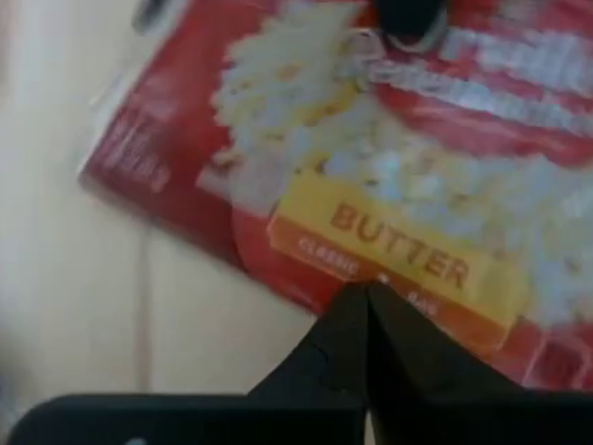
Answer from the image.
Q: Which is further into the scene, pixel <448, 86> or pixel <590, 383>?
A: Pixel <448, 86>.
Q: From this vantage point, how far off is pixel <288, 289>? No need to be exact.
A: Roughly 12 cm.
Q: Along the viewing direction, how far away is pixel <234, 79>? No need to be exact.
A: Roughly 13 cm.
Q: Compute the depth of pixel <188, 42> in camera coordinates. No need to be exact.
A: Roughly 14 cm.
